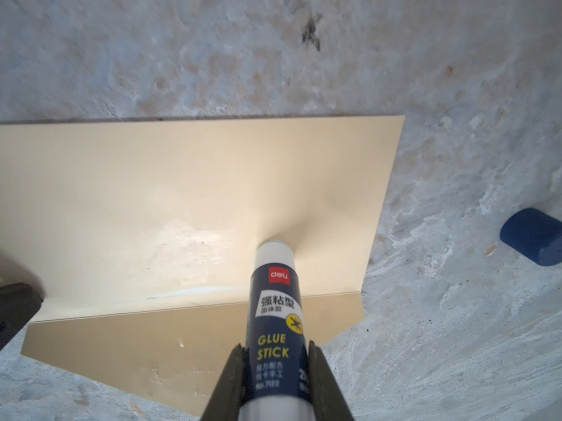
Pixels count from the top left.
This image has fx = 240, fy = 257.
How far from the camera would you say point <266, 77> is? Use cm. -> 10.3
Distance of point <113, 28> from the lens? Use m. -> 0.090
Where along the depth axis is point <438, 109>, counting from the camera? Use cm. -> 11.8
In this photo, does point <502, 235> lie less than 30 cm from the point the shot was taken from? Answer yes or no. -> Yes
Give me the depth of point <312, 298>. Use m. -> 0.163
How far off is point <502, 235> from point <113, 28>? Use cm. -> 23.2
